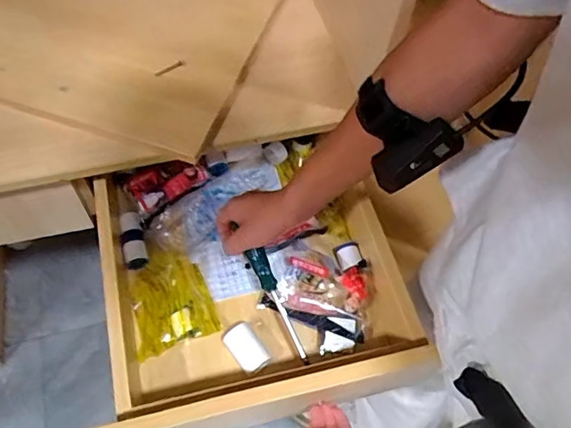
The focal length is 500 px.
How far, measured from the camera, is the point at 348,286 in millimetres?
619

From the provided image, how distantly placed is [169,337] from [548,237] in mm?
444

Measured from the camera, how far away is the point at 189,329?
1.977ft

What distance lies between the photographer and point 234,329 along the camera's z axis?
1.975ft

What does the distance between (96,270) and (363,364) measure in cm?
94.8

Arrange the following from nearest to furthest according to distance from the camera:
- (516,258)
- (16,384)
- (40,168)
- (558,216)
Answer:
1. (558,216)
2. (516,258)
3. (40,168)
4. (16,384)

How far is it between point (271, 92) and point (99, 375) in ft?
2.816

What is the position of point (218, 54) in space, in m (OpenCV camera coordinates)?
(-0.088, -0.210, 0.654)

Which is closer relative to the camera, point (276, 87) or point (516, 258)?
point (516, 258)

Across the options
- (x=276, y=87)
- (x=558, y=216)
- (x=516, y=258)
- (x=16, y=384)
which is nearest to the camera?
(x=558, y=216)

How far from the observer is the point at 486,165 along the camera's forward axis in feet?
1.613

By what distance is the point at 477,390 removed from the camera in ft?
1.445

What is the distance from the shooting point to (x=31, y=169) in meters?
0.567

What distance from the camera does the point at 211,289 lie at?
2.161 ft

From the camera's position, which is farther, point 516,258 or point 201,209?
point 201,209

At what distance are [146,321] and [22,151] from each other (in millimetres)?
257

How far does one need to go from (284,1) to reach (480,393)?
568 millimetres

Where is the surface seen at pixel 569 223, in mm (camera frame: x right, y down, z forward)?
(141, 5, 260)

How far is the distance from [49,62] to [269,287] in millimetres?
402

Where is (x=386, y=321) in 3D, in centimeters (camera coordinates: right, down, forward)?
(12.5, 13.3, 63.1)

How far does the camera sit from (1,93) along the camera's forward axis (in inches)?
23.67

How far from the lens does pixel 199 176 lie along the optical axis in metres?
0.714

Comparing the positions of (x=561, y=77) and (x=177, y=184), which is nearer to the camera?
(x=561, y=77)
